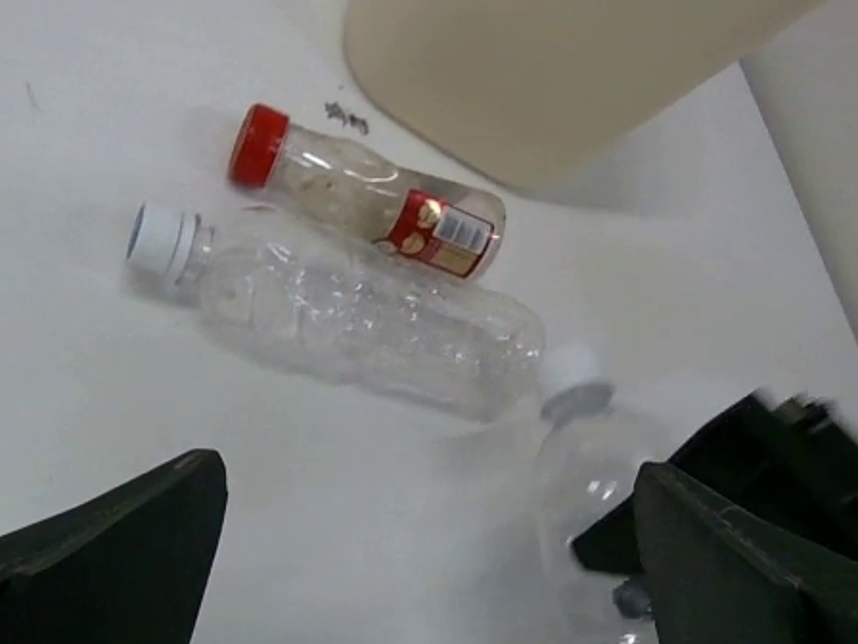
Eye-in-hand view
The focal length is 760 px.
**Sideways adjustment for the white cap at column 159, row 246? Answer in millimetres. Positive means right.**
-119

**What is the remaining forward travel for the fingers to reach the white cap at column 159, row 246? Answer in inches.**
6.4

